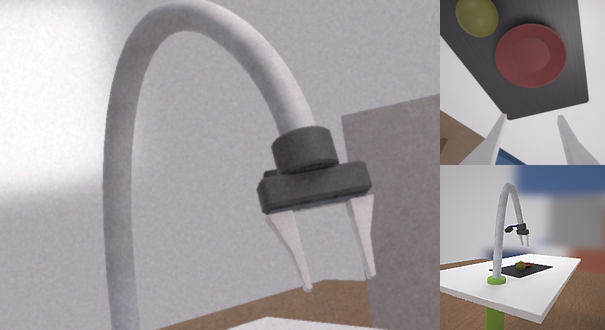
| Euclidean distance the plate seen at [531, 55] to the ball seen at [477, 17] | 13.0 cm |
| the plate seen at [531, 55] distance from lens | 28.2 cm |
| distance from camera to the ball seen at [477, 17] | 18.6 cm |
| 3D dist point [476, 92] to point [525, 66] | 16.0 cm |
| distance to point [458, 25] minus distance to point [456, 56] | -4.5 cm |
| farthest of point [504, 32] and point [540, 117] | Point [540, 117] |
